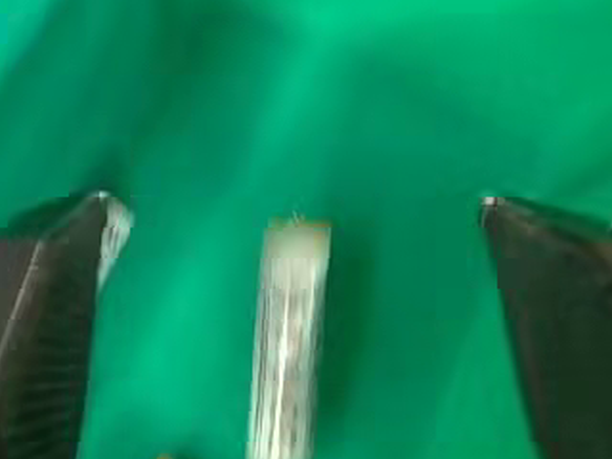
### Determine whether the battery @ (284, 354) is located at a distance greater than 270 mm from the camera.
no

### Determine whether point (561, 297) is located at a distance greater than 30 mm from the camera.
yes

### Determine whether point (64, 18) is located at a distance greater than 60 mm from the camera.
yes

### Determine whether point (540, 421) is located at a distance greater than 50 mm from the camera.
yes

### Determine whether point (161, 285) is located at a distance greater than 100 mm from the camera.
yes

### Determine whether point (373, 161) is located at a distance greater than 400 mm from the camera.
no

